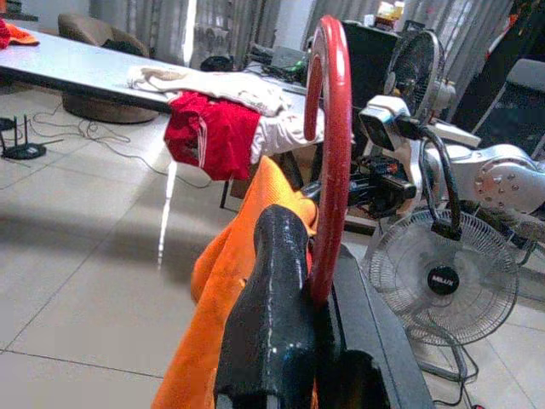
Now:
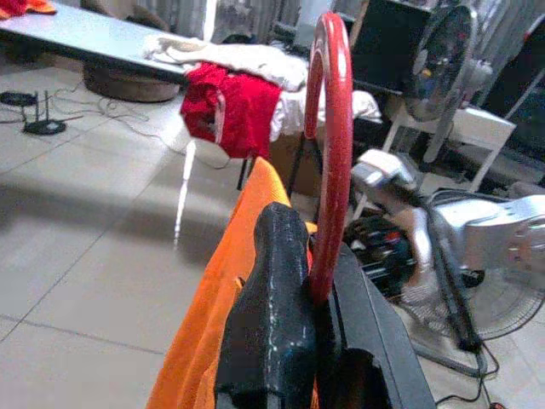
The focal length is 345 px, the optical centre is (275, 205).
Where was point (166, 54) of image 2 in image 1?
[149, 83]
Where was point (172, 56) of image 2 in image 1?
[155, 85]
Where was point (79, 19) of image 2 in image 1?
[61, 49]
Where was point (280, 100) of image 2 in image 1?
[259, 124]
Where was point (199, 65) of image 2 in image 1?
[181, 93]
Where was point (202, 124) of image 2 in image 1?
[185, 150]
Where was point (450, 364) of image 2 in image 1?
[432, 370]
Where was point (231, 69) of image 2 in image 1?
[212, 96]
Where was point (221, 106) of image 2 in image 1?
[203, 132]
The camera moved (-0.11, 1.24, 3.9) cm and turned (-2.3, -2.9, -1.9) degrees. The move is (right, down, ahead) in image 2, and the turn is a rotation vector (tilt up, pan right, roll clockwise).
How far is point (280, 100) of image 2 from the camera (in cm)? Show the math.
In image 1: (259, 124)
Lens distortion: small
With the camera's turn undone = (259, 124) rotated by (2.3, 2.9, 1.9) degrees = (279, 109)
Shift in y = 109 − 100 = 9 px, too small to triangulate
Depth ≈ 84.4 cm
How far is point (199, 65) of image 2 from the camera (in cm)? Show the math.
In image 1: (181, 93)
Lens distortion: small
With the camera's turn undone = (181, 93) rotated by (2.3, 2.9, 1.9) degrees = (202, 76)
Shift in y = 76 − 65 = 11 px
Pixels from centre = 76 − 205 = -129 px
Depth = (focal length × move down − pixels from centre × move ahead) / shift = (345 × 1.24 − (-129) × 3.9) / 11 = (427.8 − (-503.1)) / 11 = 930.9 / 11 = 84.6 cm
